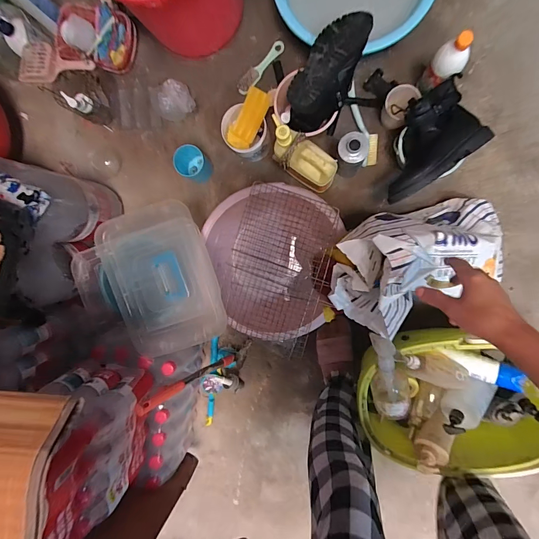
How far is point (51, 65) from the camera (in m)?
0.811
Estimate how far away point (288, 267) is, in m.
0.787
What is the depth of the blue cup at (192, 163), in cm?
92.0
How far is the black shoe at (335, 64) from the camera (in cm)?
76.8
